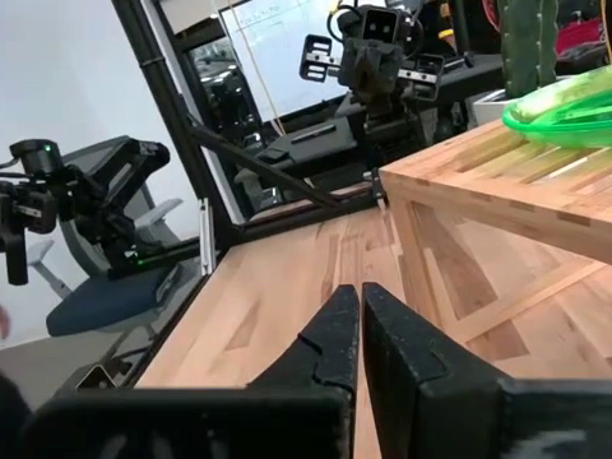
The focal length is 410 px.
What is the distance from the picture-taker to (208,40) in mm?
3610

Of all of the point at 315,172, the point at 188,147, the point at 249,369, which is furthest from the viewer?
the point at 315,172

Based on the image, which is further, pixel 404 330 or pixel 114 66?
pixel 114 66

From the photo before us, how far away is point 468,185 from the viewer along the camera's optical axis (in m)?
0.219

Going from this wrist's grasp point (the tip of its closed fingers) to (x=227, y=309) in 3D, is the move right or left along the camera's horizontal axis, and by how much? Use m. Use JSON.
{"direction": "left", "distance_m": 0.122}

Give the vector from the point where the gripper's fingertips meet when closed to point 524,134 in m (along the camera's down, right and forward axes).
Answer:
(-0.072, 0.109, 0.119)

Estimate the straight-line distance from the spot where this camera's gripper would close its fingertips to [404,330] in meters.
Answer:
0.034

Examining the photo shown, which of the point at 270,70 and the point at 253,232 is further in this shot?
the point at 270,70

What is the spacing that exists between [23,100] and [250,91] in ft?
5.442

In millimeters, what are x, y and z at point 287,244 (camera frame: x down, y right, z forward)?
(26, -32, 737)

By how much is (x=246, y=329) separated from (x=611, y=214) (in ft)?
1.391

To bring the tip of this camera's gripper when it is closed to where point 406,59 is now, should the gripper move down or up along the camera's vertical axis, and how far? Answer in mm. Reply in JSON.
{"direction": "up", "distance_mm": 256}

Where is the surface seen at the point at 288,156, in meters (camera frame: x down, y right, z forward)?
(-0.210, -0.048, 1.186)

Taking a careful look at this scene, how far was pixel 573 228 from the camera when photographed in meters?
0.158

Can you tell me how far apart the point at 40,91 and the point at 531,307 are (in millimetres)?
3356

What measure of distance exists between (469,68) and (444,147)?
2.788ft

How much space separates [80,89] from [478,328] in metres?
3.293

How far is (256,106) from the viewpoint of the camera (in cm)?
359.1

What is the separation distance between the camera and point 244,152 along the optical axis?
799 millimetres

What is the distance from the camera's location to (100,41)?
9.575 feet

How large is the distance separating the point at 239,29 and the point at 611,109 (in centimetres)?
360.8

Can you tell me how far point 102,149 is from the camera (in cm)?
201.6

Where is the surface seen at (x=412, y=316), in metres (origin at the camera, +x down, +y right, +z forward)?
(0.018, 0.022, 0.083)

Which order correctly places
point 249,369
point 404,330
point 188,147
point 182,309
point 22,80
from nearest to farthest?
1. point 404,330
2. point 249,369
3. point 182,309
4. point 188,147
5. point 22,80

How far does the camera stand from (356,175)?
1051 millimetres

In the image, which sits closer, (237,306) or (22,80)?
(237,306)

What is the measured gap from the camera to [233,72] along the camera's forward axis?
360.9 cm
